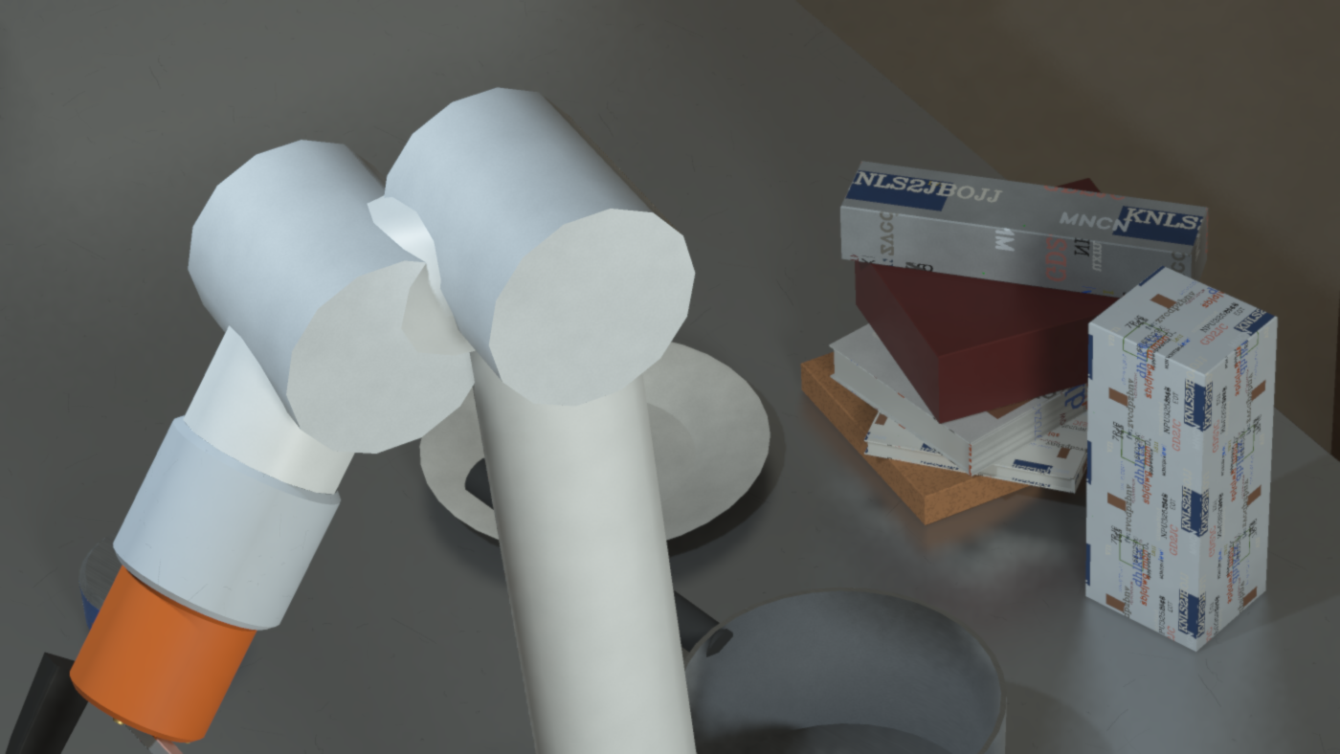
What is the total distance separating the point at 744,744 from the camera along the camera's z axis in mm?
2370

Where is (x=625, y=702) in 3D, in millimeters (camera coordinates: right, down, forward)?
(-18, 133, 1823)

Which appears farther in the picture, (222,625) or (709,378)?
(709,378)

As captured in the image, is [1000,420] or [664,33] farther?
[664,33]

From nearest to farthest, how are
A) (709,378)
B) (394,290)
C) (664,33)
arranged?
1. (394,290)
2. (709,378)
3. (664,33)

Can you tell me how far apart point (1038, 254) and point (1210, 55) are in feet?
6.83

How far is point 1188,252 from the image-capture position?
2.47m

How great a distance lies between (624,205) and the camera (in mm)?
1663

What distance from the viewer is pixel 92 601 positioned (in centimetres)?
245.1

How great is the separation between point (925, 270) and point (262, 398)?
0.87 metres

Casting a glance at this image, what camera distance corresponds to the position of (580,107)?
2.86 m

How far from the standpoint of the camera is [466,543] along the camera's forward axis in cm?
252.4

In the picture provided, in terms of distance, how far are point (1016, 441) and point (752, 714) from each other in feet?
0.84

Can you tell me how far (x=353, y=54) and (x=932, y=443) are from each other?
0.59 m

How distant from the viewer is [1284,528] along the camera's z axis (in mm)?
2500

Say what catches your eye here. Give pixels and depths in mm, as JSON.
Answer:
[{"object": "box", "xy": [1017, 231], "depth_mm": 2498}]

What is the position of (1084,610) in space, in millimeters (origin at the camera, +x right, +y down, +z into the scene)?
(228, 129, 2453)

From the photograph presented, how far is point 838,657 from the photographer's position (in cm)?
235.8
